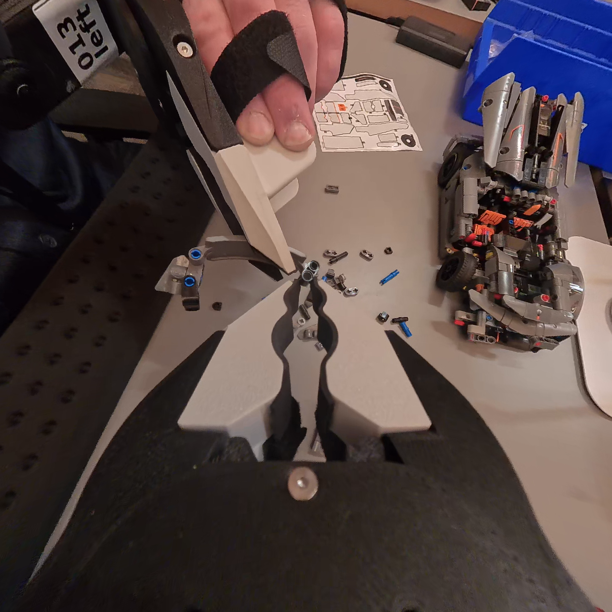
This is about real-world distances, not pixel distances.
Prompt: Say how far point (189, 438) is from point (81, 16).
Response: The distance is about 20.3cm.

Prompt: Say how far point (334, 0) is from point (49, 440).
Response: The distance is about 32.4cm.

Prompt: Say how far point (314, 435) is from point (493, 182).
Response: The distance is about 31.8cm.

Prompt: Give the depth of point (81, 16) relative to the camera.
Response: 12.6cm, roughly.

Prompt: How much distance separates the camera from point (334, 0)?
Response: I'd estimate 13.7cm.

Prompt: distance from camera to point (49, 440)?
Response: It's about 17.8cm away.

